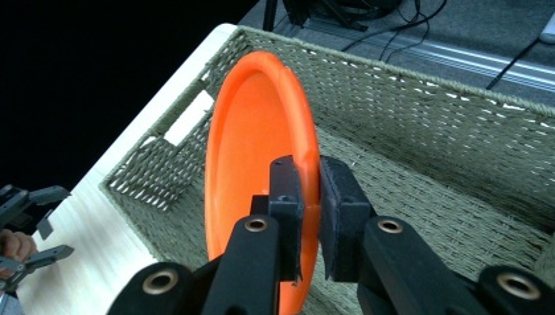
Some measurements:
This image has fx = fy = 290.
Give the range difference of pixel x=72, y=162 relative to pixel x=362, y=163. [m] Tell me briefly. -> It's 0.721 meters deeper.
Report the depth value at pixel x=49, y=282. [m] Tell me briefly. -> It's about 0.451 meters away.
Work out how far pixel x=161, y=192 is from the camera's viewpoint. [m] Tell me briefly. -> It's about 0.392 meters away.
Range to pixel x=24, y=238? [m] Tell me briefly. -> 0.383 meters from the camera.
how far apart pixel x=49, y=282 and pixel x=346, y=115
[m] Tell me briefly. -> My estimate is 0.522 meters.
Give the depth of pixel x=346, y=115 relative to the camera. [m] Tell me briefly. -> Close to 0.372 meters.
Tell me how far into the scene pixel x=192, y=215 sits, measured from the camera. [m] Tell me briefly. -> About 0.399 meters.
